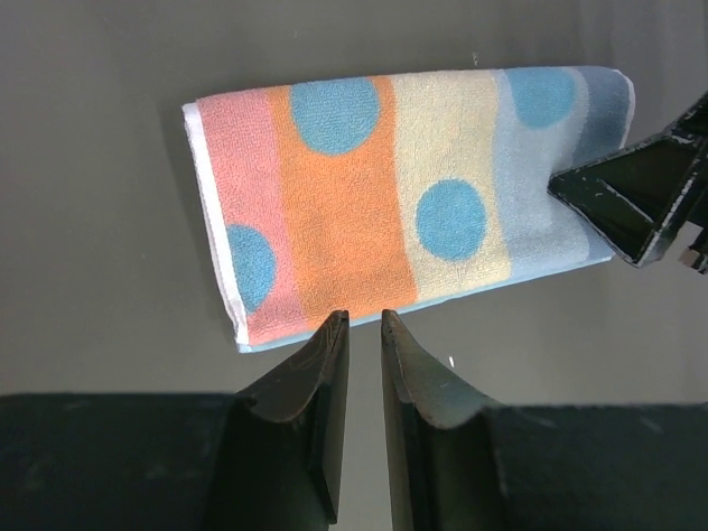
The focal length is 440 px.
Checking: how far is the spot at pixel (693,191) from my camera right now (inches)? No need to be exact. approximately 8 in
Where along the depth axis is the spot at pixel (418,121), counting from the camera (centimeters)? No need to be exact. approximately 23 cm
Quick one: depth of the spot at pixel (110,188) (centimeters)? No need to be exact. approximately 21 cm
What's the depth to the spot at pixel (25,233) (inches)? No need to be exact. approximately 8 in
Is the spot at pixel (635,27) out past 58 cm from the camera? no
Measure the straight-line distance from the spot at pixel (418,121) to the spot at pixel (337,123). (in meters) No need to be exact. approximately 0.04 m
